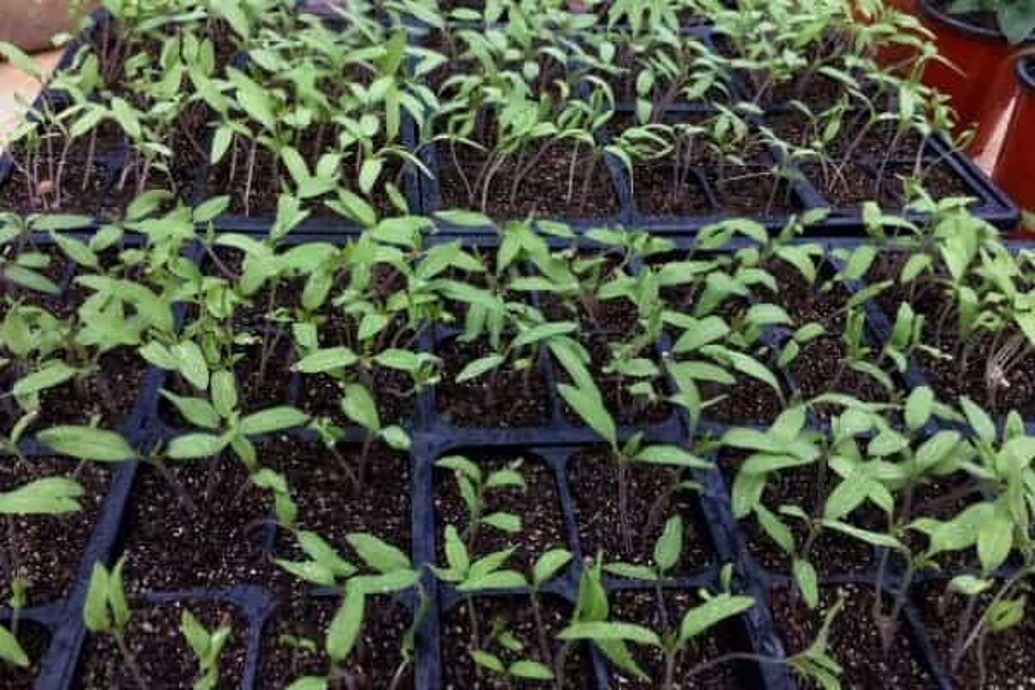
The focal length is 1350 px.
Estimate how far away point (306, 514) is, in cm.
44.6
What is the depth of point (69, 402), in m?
0.47
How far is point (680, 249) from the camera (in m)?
0.53
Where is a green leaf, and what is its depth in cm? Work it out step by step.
Location: (87, 444)
Opposite edges: (38, 435), (135, 452)
Span in the image = sqrt((135 - 38)^2 + (452 - 435)^2) = 98 px
Physical span ≈ 3.0 cm
Distance = focal length * physical span / span in the image = 1350 * 3.0 / 98 = 41.3 cm
